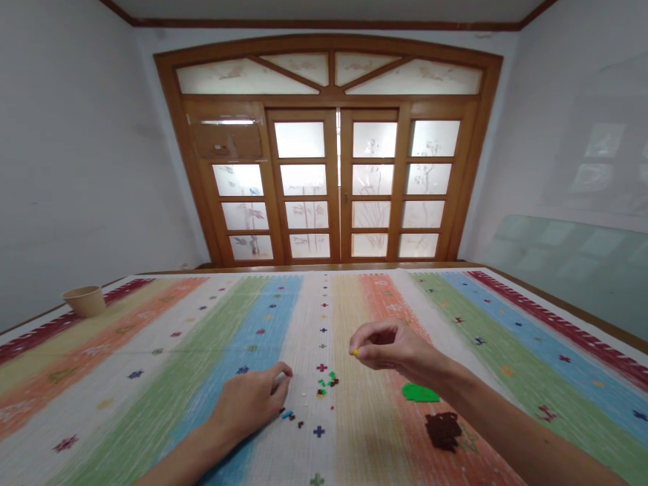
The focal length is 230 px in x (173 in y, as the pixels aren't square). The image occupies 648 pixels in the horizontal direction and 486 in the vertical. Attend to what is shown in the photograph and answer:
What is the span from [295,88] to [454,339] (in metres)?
2.27

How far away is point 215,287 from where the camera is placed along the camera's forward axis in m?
0.83

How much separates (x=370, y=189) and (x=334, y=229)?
647mm

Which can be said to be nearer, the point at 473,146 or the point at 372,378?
the point at 372,378

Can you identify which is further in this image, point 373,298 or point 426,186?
point 426,186

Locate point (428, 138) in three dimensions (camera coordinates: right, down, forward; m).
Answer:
(0.906, -1.200, 1.953)

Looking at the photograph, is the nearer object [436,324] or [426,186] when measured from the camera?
[436,324]

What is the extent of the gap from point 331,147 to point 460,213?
155.2 cm

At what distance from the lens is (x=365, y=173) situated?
2142 mm

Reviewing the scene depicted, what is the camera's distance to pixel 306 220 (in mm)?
2385

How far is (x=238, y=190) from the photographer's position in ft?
7.55

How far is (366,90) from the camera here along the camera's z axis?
1.71 meters

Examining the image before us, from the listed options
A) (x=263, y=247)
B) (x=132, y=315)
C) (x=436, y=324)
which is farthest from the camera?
(x=263, y=247)

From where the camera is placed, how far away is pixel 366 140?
2.04 meters

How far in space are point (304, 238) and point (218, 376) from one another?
212.7 centimetres

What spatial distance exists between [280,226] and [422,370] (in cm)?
225.8

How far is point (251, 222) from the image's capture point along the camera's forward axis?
2.44 m

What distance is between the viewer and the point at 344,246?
2550mm

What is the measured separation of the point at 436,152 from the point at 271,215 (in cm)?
170.3

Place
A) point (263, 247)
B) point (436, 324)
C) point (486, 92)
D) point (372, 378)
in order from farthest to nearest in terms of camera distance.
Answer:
point (263, 247), point (486, 92), point (436, 324), point (372, 378)

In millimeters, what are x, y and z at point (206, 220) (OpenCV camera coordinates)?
(-1196, -311, 2447)

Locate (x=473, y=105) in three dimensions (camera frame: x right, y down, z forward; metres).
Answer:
(1.185, -1.455, 1.763)

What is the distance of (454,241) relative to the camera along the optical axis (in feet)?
8.05
